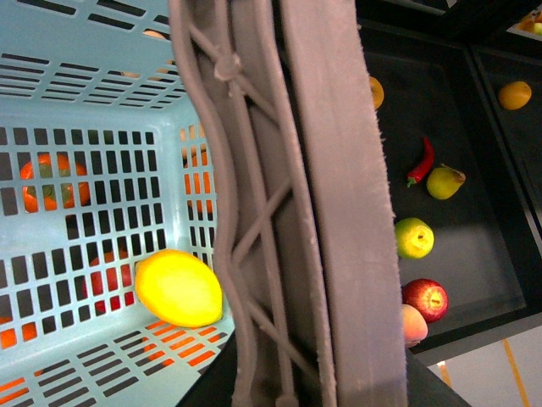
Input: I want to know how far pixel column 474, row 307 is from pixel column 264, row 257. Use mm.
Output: Close to 794 millimetres.
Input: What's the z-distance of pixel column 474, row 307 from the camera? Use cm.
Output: It's roughly 71.0 centimetres from the lens.
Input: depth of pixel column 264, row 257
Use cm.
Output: 7.7 centimetres.
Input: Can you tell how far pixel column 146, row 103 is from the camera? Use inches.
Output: It's about 12.2 inches away.
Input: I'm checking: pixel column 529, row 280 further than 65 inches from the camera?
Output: No
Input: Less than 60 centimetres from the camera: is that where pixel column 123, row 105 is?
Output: Yes
